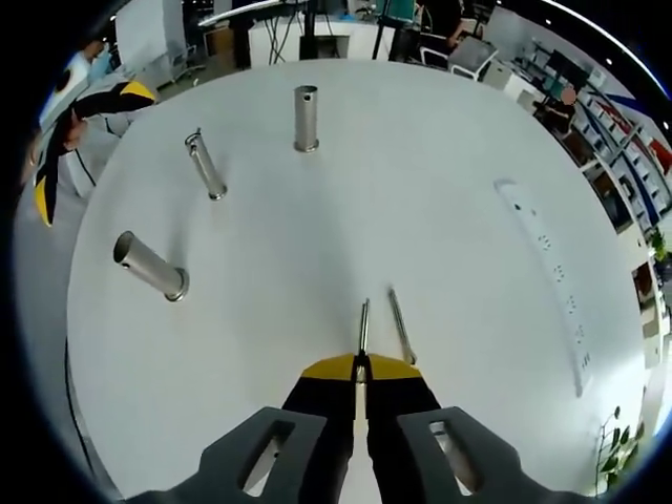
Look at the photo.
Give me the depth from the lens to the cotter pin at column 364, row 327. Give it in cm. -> 13.6 centimetres
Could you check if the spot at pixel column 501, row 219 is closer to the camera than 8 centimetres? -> no
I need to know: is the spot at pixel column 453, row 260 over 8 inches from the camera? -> no
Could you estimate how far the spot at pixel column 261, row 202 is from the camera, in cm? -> 16.8 centimetres
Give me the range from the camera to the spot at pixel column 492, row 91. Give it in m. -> 0.471 metres
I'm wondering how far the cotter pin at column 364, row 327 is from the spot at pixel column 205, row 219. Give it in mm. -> 151 millimetres
